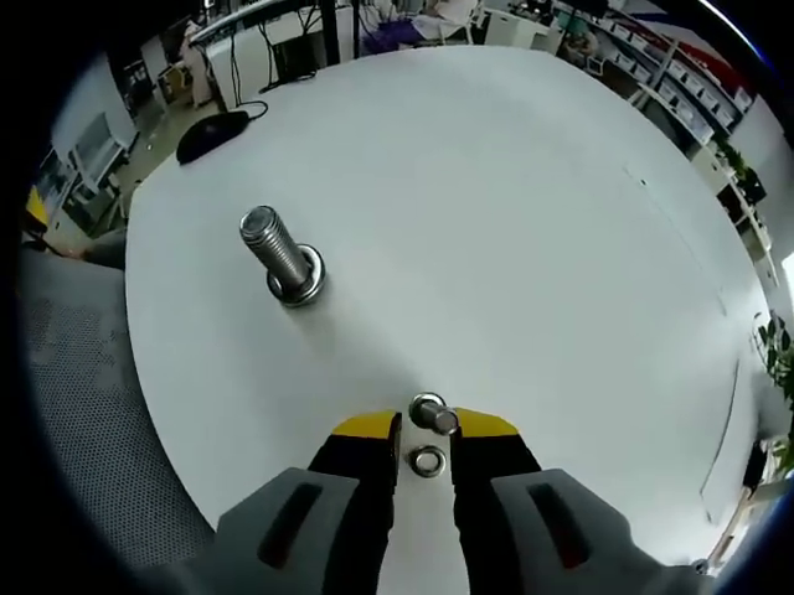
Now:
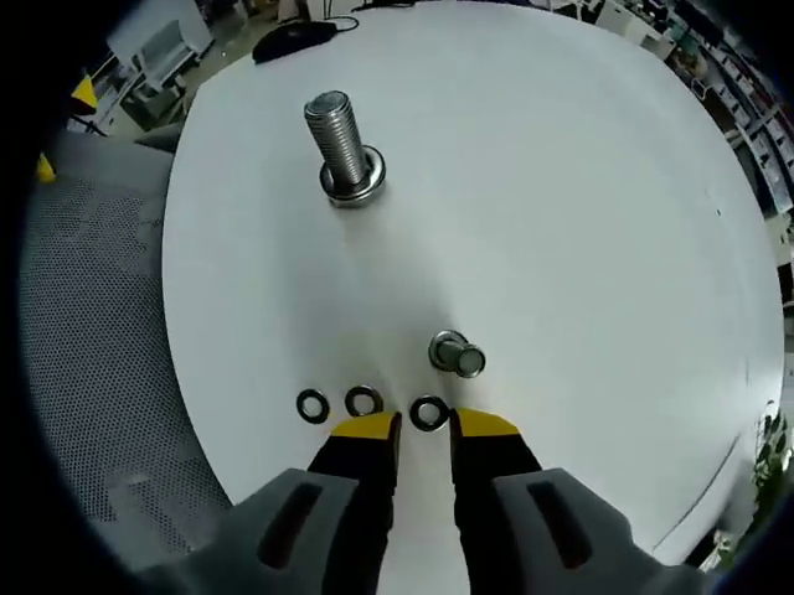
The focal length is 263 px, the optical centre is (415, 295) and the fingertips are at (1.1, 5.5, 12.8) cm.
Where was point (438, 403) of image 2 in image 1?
[435, 451]
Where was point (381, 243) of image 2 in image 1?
[337, 333]
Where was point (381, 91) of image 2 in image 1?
[302, 179]
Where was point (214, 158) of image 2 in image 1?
[162, 271]
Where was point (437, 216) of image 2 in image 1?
[380, 294]
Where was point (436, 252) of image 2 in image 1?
[388, 328]
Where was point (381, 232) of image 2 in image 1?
[335, 322]
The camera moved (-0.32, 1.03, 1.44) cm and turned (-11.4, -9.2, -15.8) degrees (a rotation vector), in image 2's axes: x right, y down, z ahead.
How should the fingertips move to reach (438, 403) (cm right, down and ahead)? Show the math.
Match in image 1: (435, 451)
Lens distortion: too large to triangulate
Depth by eye ≈ 12.2 cm
Right of the camera ≈ 1.2 cm
Down from the camera ≈ 5.3 cm
From the fingertips = (right, down, depth) - fingertips = (1.2, 5.3, 12.2) - (1.1, 5.5, 12.8) = (0.1, -0.2, -0.6) cm
Is that point where the fingertips would close? yes
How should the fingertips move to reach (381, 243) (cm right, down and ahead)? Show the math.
Match in image 1: (337, 333)
Lens distortion: too large to triangulate
Depth by eye ≈ 13.6 cm
Right of the camera = (x - centre x) × depth / focal length = (381 - 415) × 13.6 / 263 = -1.8 cm
Down from the camera = (y - centre y) × depth / focal length = (243 - 295) × 13.6 / 263 = -2.7 cm
From the fingertips = (right, down, depth) - fingertips = (-1.8, -2.7, 13.6) - (1.1, 5.5, 12.8) = (-2.9, -8.2, 0.8) cm
Is that point where the fingertips would close? no
